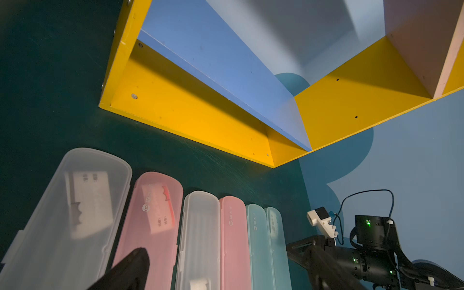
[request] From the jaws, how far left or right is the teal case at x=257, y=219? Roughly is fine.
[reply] Right by 3 in
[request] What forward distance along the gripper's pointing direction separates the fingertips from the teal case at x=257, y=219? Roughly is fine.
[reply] 9 in
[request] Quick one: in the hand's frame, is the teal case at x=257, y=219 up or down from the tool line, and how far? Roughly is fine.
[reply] Down by 8 in
